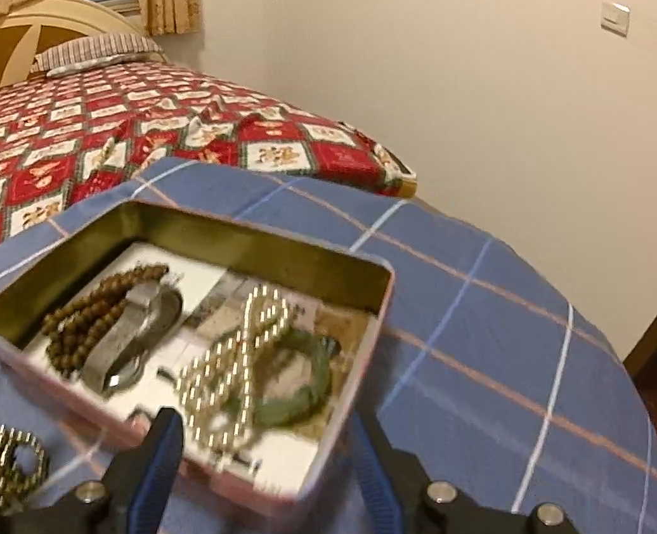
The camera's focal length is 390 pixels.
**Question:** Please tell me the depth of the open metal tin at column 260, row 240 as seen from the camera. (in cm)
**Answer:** approximately 24.1cm

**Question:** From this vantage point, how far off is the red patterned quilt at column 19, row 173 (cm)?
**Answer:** approximately 36.7cm

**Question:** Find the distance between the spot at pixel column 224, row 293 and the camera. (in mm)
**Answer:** approximately 248mm

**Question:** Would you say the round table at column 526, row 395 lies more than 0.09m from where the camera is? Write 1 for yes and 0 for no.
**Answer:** 1

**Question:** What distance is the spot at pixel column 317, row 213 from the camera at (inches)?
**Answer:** approximately 13.1in

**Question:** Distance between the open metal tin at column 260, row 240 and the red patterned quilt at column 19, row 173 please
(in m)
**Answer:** approximately 0.379m

